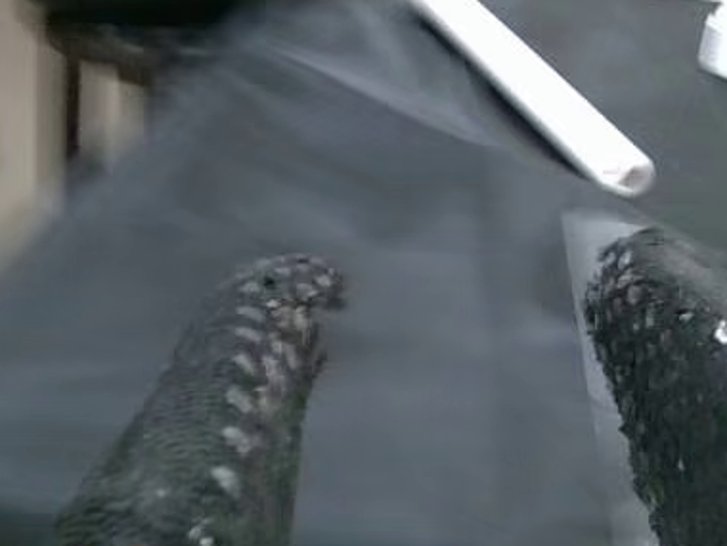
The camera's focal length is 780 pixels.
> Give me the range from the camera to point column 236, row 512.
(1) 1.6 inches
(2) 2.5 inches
2
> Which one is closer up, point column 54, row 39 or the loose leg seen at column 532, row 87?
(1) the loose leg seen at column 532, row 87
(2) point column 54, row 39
1
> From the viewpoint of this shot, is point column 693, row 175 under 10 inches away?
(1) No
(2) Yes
1
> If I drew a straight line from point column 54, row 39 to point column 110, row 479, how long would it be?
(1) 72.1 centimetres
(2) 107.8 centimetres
1
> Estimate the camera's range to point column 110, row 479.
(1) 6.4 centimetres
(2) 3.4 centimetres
1
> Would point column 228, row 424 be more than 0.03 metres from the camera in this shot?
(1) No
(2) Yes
2
